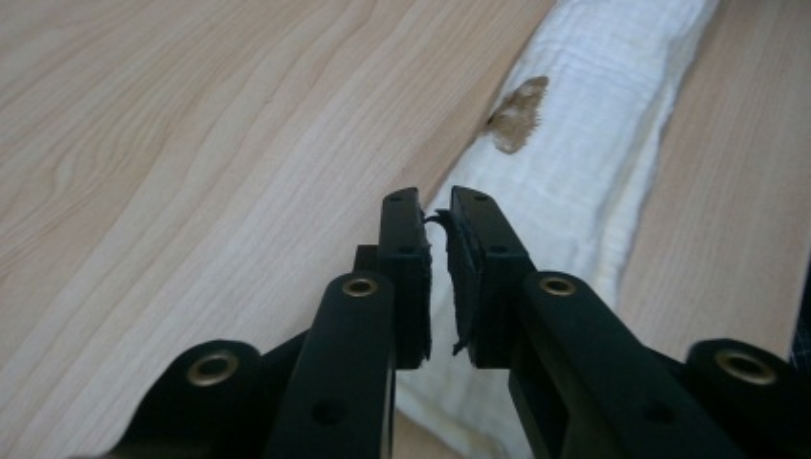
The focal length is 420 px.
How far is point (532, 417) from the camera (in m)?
0.07
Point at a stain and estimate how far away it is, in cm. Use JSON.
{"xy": [519, 113], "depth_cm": 19.1}
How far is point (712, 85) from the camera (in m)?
0.21
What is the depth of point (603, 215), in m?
0.17
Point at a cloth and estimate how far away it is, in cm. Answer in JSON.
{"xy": [613, 123], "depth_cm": 19.1}
